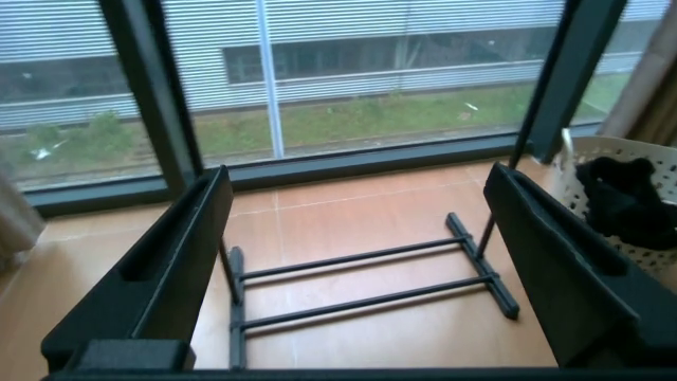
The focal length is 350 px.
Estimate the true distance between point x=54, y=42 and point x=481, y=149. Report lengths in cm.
approx 153.2 centimetres

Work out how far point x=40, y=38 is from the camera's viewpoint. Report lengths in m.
1.002 metres from the camera.

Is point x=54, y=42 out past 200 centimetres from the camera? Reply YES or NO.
NO

